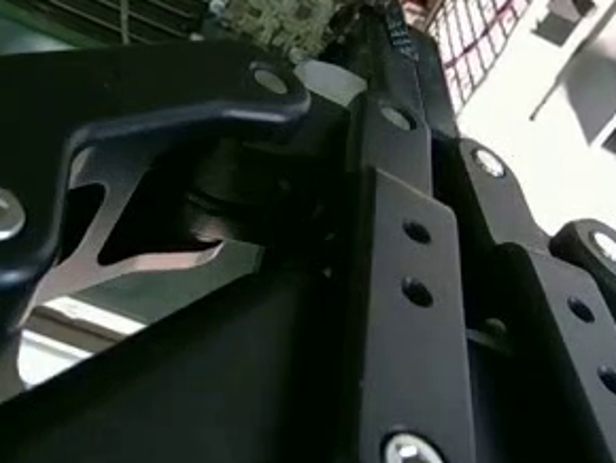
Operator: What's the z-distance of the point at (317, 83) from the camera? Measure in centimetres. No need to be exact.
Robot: 13 cm or so.
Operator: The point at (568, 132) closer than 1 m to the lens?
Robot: Yes
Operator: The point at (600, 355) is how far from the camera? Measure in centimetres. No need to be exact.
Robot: It's 9 cm away.
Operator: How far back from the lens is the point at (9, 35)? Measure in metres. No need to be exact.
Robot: It's roughly 0.36 m from the lens.
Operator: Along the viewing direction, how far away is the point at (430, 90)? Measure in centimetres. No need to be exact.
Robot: The depth is 14 cm.
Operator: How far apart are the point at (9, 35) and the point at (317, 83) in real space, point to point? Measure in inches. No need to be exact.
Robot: 11 in or so.
